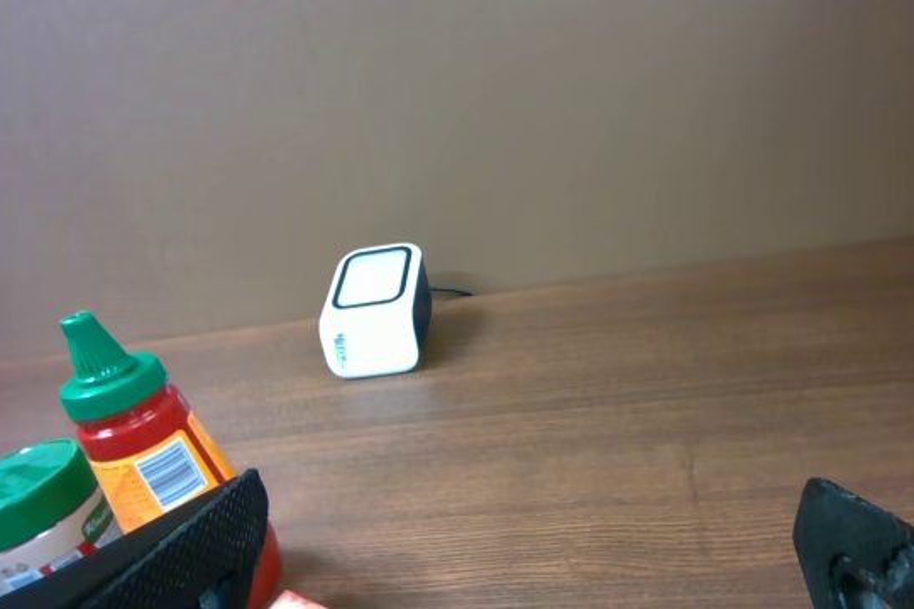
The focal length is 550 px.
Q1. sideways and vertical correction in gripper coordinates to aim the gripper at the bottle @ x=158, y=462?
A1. left: 17.5 centimetres; down: 10.3 centimetres

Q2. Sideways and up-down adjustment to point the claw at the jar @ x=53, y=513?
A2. left: 25.5 centimetres; down: 15.1 centimetres

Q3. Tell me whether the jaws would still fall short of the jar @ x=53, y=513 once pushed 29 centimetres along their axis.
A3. no

